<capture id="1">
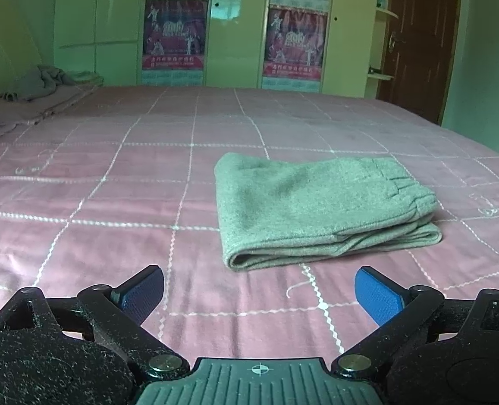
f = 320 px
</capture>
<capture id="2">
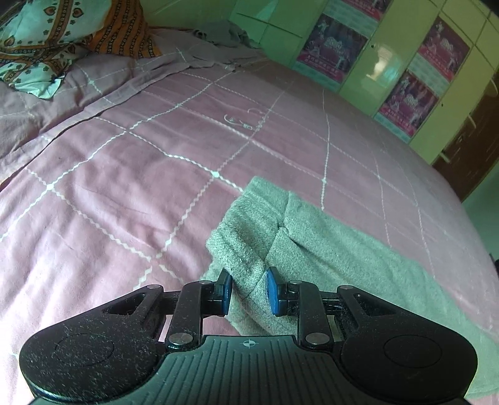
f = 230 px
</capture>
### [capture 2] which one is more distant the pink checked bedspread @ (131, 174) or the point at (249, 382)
pink checked bedspread @ (131, 174)

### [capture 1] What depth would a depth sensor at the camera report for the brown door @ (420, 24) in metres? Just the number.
2.33

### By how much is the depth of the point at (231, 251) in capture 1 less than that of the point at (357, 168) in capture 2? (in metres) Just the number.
0.15

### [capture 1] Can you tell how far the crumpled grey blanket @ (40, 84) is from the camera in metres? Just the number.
1.14

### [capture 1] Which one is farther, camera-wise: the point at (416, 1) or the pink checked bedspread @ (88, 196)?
point at (416, 1)

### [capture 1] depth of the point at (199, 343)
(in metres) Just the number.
0.25

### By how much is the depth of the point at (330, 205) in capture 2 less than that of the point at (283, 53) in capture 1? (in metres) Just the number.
1.60

